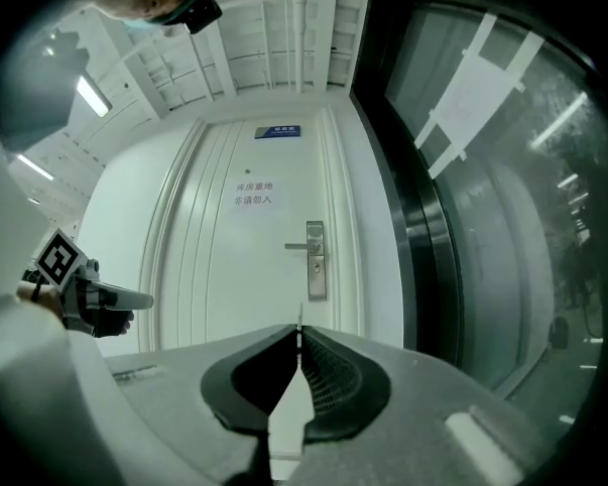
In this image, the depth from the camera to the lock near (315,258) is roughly 60cm.
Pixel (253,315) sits 54cm from the camera.
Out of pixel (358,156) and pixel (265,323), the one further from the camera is pixel (358,156).
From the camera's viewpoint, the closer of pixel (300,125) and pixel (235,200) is pixel (235,200).
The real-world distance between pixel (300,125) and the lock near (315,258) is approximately 88cm.
